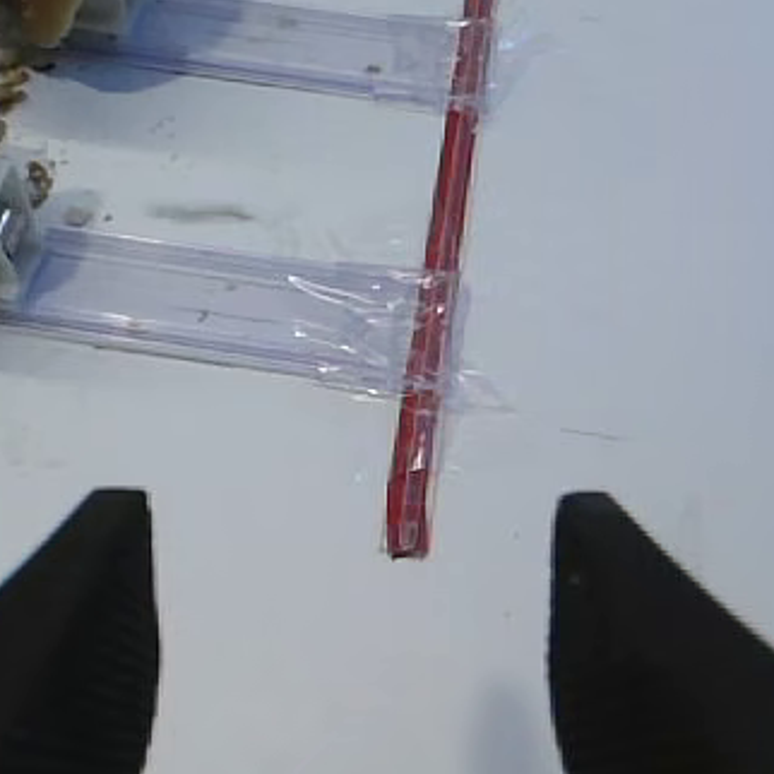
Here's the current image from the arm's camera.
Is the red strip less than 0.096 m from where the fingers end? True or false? False
